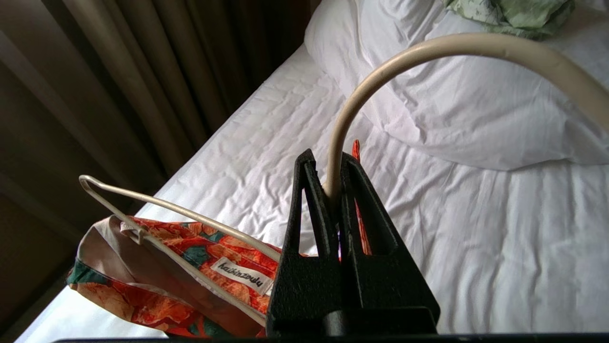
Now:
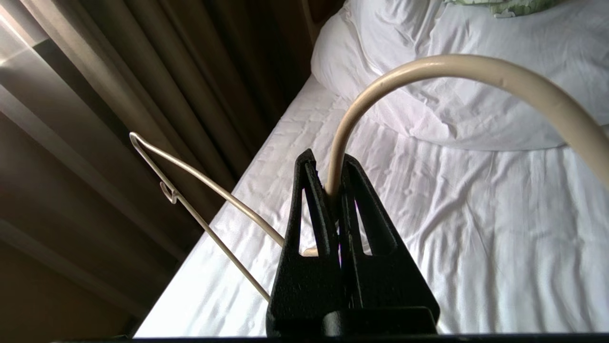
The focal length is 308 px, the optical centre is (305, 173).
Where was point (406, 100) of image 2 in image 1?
[388, 96]
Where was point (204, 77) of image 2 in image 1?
[191, 18]
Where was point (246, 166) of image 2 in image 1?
[220, 124]
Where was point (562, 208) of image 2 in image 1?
[496, 227]
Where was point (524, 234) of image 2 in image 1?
[458, 243]
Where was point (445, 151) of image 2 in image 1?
[411, 153]
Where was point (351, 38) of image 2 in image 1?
[350, 19]
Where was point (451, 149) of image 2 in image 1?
[417, 152]
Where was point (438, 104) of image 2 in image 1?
[416, 107]
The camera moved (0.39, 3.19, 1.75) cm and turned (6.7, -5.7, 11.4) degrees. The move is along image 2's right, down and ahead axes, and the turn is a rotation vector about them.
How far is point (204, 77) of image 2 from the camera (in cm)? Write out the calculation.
Same point in image 1: (191, 18)
Lens distortion: small
Corrected for the turn = (191, 18) rotated by (-6.7, 5.7, -11.4) degrees = (206, 85)
Parallax in y = 85 − 77 = 8 px, too small to triangulate
Depth by eye ≈ 153.7 cm
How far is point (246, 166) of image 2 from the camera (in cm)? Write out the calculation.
Same point in image 1: (220, 124)
Lens distortion: small
Corrected for the turn = (220, 124) rotated by (-6.7, 5.7, -11.4) degrees = (248, 175)
Parallax in y = 175 − 166 = 9 px, too small to triangulate
Depth by eye ≈ 168.1 cm
